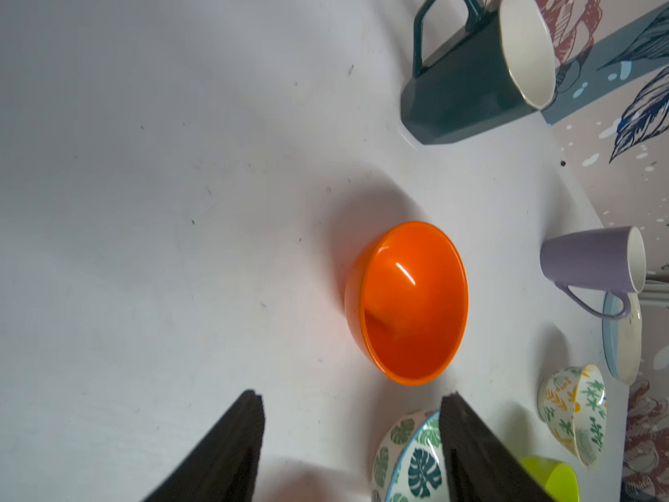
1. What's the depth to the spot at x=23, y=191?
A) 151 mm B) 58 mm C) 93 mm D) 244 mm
A
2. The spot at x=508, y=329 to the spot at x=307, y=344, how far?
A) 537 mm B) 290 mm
B
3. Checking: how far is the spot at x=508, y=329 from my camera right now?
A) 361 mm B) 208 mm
A
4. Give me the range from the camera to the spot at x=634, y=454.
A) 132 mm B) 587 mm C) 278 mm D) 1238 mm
B
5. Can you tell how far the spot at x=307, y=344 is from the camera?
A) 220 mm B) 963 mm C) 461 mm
A
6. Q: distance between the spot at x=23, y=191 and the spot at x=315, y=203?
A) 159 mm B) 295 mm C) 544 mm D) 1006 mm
A
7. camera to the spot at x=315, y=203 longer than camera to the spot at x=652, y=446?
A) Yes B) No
B
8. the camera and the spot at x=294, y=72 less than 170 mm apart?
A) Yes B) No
B
